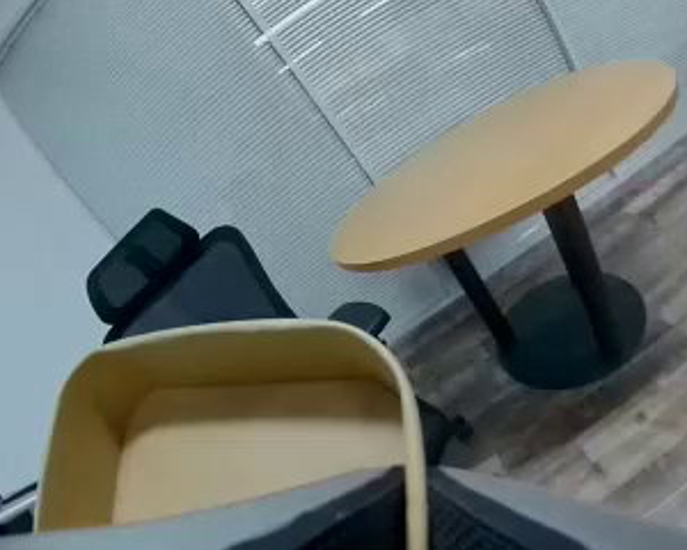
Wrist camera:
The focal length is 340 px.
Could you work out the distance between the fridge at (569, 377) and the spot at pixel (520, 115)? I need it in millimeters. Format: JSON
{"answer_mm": null}
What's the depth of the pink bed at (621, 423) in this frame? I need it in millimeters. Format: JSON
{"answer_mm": null}
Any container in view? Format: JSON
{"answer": true}
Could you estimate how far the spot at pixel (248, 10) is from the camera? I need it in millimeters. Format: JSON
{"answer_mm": 1350}
